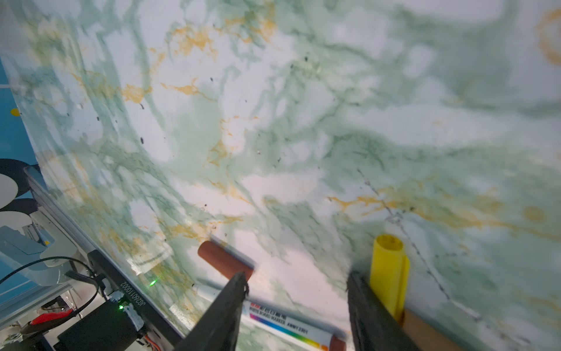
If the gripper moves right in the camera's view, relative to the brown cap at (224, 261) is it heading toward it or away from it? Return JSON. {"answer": "away from it"}
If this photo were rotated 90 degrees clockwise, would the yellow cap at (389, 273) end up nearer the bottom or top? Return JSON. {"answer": "bottom"}
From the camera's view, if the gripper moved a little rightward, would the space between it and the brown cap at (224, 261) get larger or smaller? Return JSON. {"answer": "larger"}
